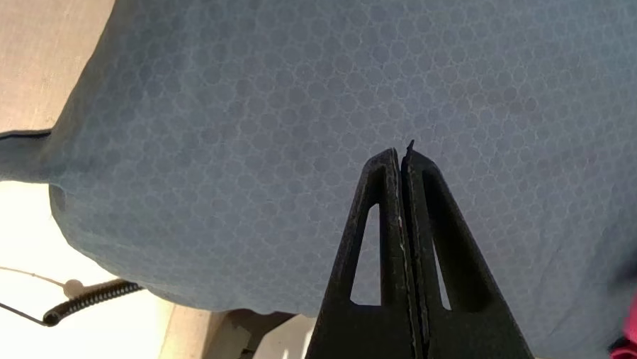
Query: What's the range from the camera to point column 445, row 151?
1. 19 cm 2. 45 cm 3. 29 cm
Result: 1.
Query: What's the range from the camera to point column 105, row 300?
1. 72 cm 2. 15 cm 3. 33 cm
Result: 1.
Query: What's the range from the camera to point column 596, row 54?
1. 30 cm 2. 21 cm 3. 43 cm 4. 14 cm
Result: 2.
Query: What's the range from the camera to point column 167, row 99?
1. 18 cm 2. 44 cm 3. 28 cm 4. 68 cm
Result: 1.
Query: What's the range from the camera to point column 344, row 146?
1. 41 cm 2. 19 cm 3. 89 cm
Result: 2.
